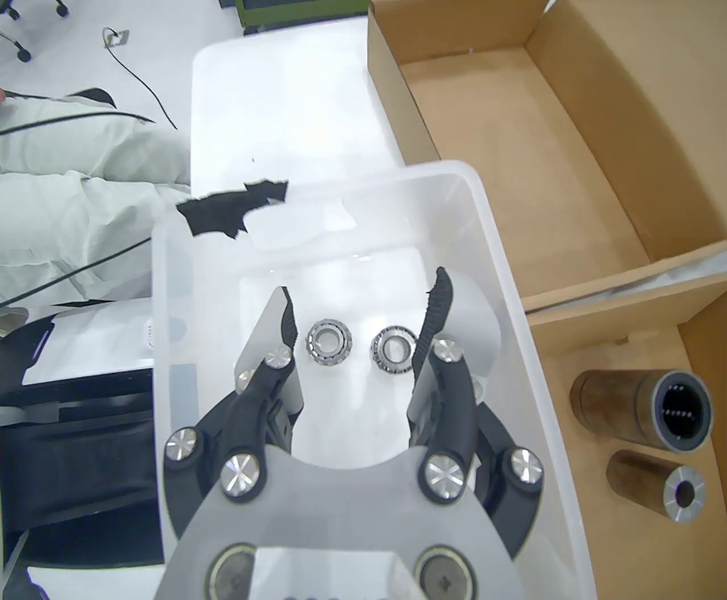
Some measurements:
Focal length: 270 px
Query: Tell me if the spot at pixel <138, 462> is farther away than the spot at pixel <393, 267>.
[A] No
[B] Yes
Result: [B] Yes
Query: What's the distance from my viewpoint to the spot at pixel <176, 73>?
[A] 112.6 centimeters
[B] 57.7 centimeters
Result: [A] 112.6 centimeters
Query: Can you tell how far the spot at pixel <307, 71> is from the camera?
[A] 126.5 centimeters
[B] 62.7 centimeters
[C] 31.1 centimeters
Result: [C] 31.1 centimeters
Query: Let me know the depth of the spot at pixel <338, 158>.
[A] 264.9 centimeters
[B] 27.8 centimeters
[C] 58.9 centimeters
[D] 124.9 centimeters
Result: [B] 27.8 centimeters
Query: What's the distance to the spot at pixel <571, 81> from the camera position?
[A] 17.8 centimeters
[B] 26.8 centimeters
Result: [B] 26.8 centimeters
Query: Quick one: depth of the spot at pixel <585, 523>?
[A] 54.8 centimeters
[B] 18.4 centimeters
[C] 31.8 centimeters
[D] 94.6 centimeters
Result: [B] 18.4 centimeters
Query: What is the direct line distance between the spot at pixel <571, 81> and the spot at pixel <393, 267>?
[A] 28.5 centimeters
[B] 56.1 centimeters
[C] 14.5 centimeters
Result: [A] 28.5 centimeters
